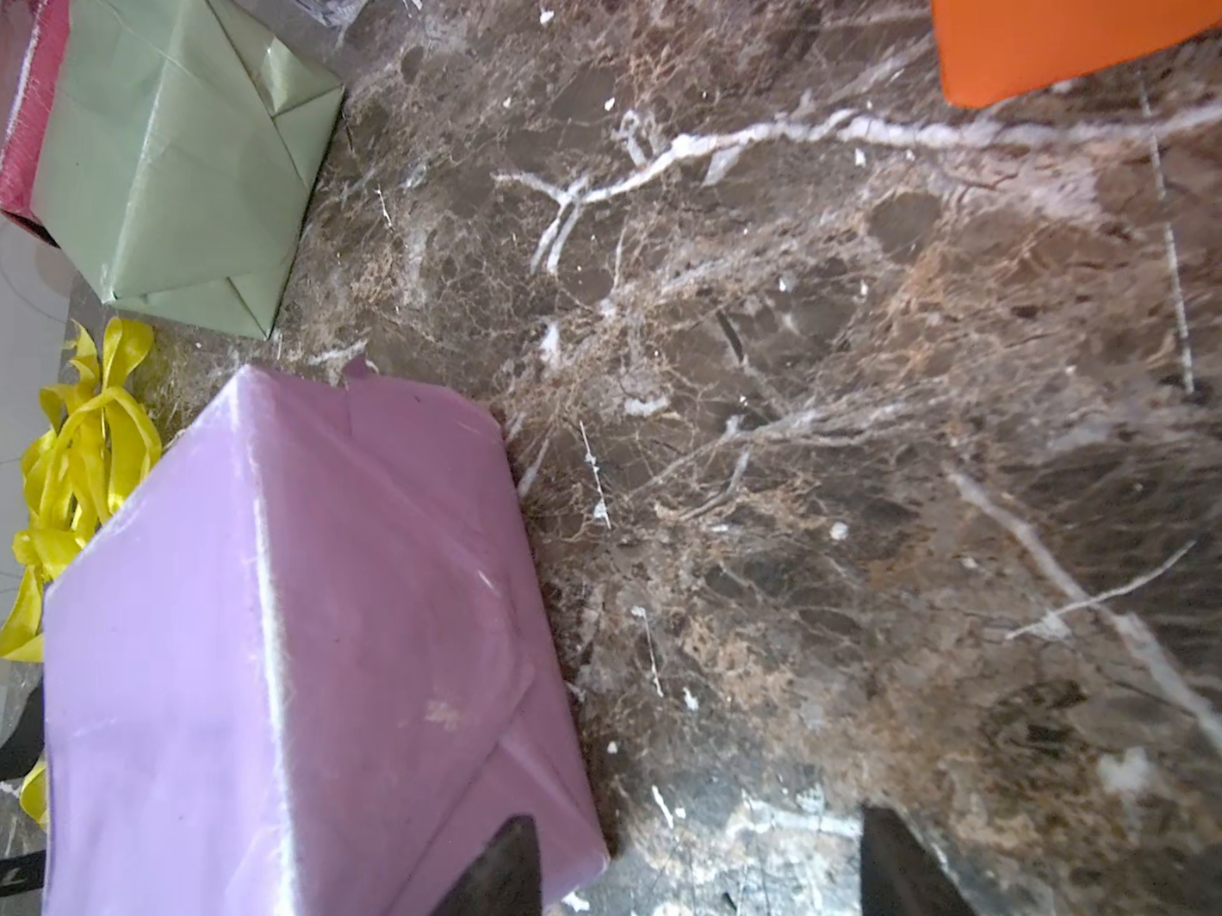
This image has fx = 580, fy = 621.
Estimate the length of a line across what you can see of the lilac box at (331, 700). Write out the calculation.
Actual span ≈ 15.4 cm
Opposite edges: (46, 700), (566, 700)
Span in the image = 566 - 46 = 520 px
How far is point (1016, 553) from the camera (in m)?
0.119
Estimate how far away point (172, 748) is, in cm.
12.9
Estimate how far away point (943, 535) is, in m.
0.127
